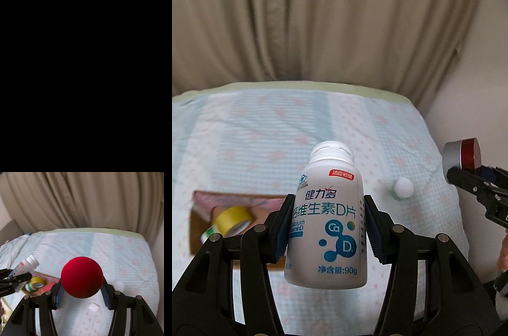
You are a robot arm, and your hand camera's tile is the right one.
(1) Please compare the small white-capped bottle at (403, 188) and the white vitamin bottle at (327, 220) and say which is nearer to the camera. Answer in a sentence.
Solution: That's the white vitamin bottle.
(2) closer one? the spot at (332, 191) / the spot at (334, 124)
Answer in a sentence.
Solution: That's the spot at (332, 191).
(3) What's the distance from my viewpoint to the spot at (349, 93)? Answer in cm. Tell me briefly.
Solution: Close to 70.2 centimeters.
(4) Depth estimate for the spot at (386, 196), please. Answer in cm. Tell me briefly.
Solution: Roughly 49.3 centimeters from the viewpoint.
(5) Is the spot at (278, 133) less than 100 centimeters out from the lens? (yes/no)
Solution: yes
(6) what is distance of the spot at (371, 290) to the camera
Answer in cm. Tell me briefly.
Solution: Approximately 33.3 centimeters.
